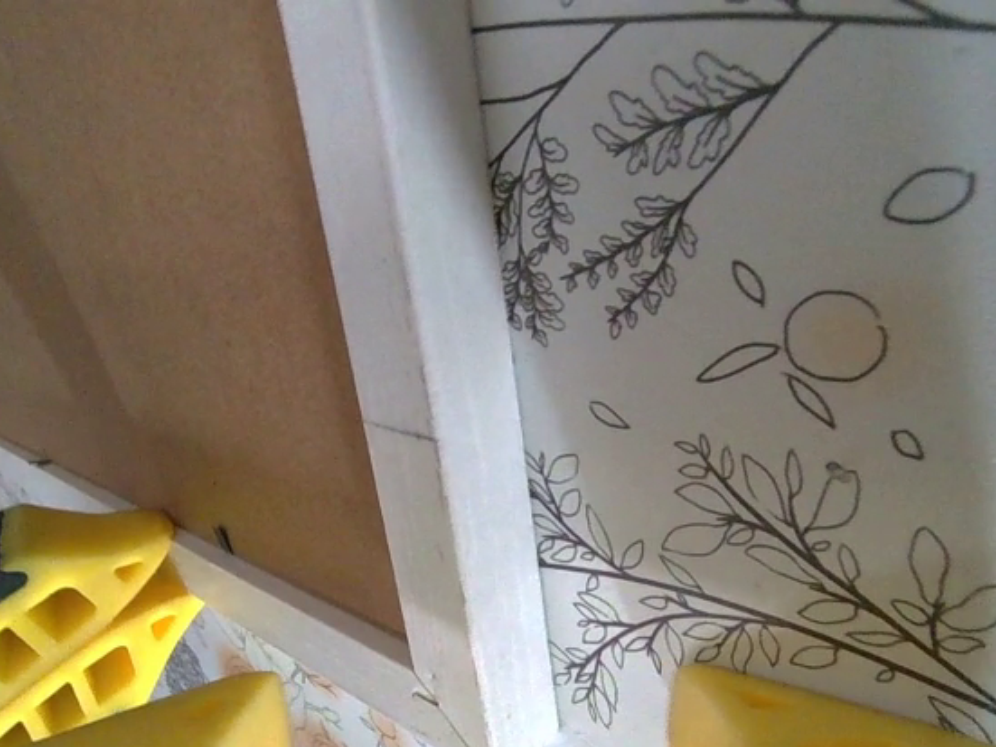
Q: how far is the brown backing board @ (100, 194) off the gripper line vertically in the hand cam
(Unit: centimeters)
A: 5.6 cm up.
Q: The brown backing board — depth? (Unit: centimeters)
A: 14.1 cm.
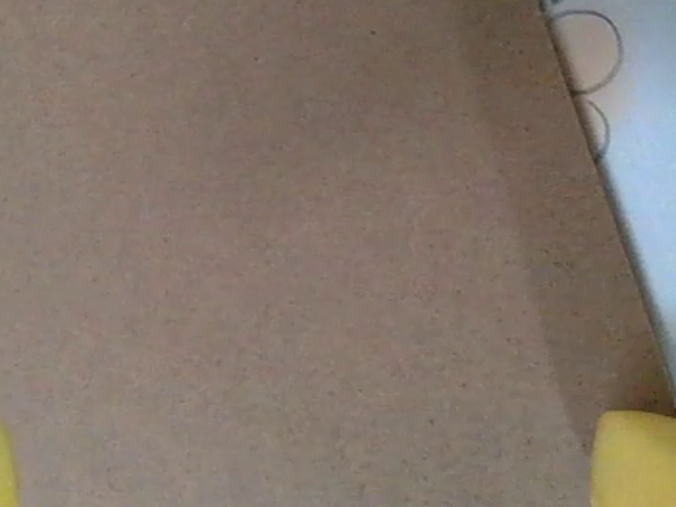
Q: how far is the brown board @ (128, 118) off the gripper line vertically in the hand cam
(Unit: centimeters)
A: 1.9 cm up.
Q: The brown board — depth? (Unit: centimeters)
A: 14.4 cm.
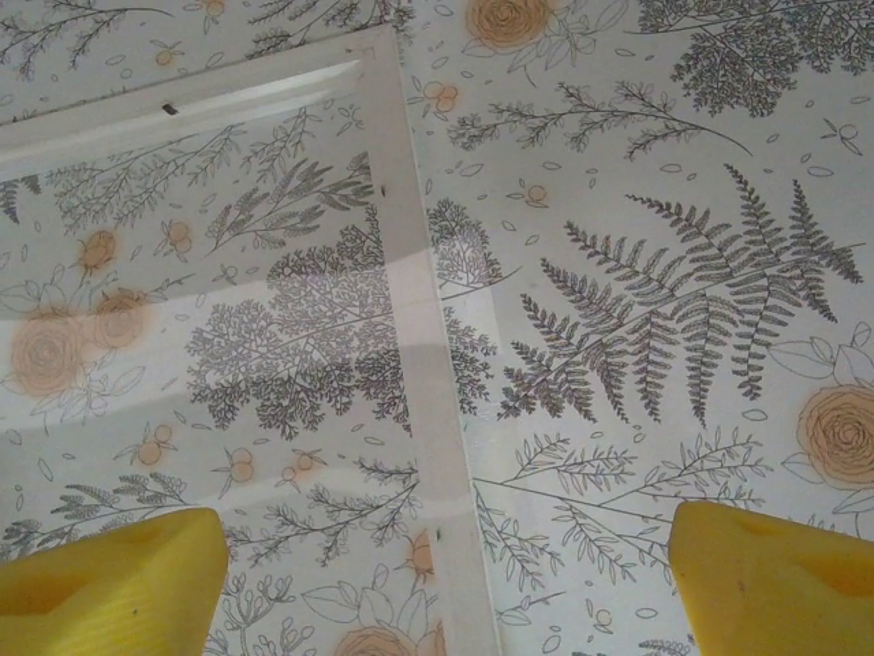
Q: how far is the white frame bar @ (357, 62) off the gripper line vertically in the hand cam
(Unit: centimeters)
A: 8.0 cm up.
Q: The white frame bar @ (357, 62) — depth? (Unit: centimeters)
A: 26.2 cm.
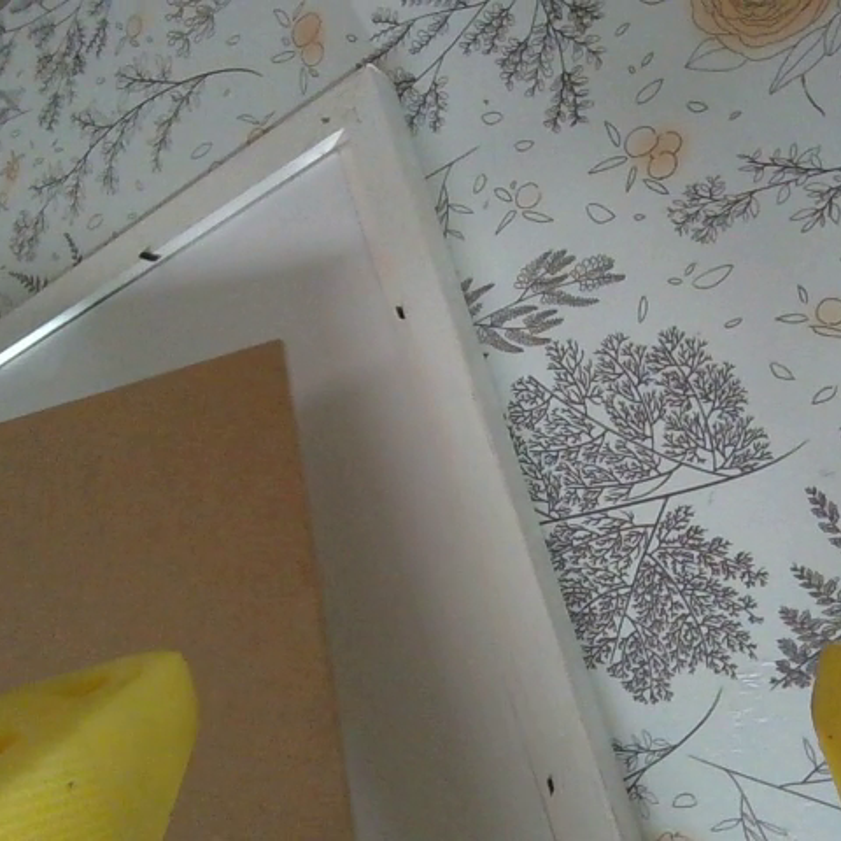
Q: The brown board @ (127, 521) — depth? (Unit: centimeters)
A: 21.2 cm.
